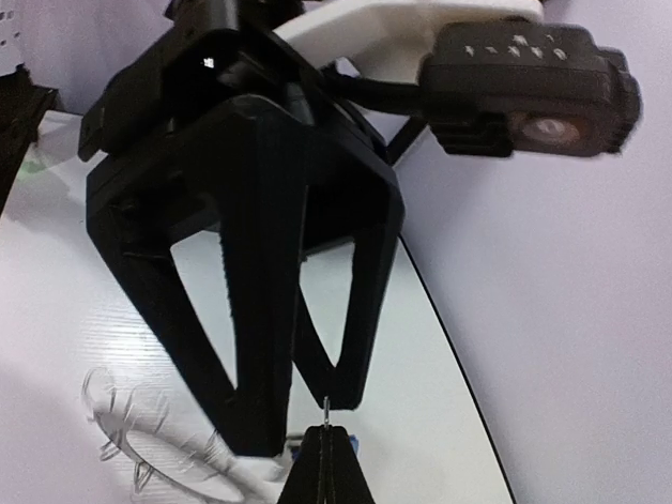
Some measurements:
### What depth does the camera see point (x=237, y=226) at? Use mm. Use a full sentence.
Looking through the camera, point (x=237, y=226) is about 67 mm away.

### Depth to point (x=521, y=359), please. Use mm. Use a full sentence.
The z-distance from the camera to point (x=521, y=359) is 550 mm.

### am i right that point (x=324, y=216) is further from camera than point (x=90, y=183)
Yes

### Find out if point (x=154, y=172) is farther than 45 mm from the camera
Yes

